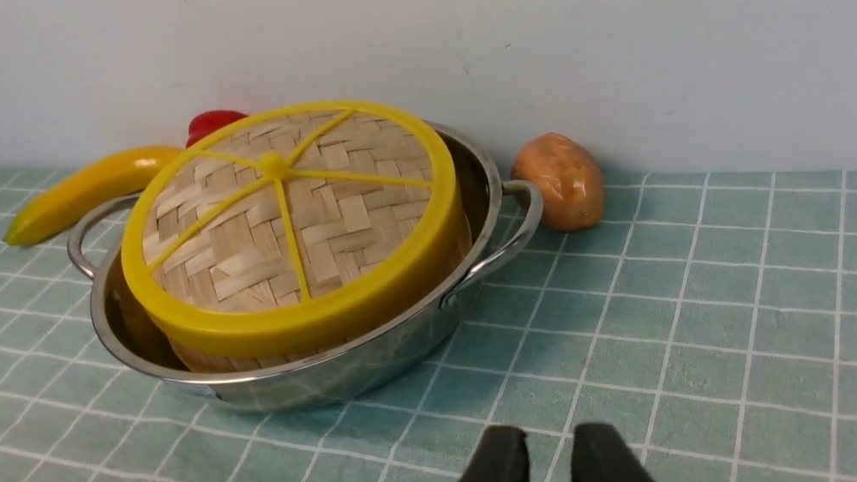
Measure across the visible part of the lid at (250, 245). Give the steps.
Physical span ≈ 18.1 cm
Edges: (144, 308), (438, 135)
Apparent span = √((438 − 144)² + (308 − 135)²) = 341 px
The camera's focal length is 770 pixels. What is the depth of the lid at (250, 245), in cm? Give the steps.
Depth = focal length × physical span / apparent span = 770 × 18.1 / 341 = 40.9 cm
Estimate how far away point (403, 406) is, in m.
0.415
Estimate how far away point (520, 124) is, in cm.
53.1
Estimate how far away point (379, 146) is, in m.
0.443
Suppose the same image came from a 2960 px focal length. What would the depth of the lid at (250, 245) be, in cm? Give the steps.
Depth = focal length × physical span / apparent span = 2960 × 18.1 / 341 = 157.1 cm
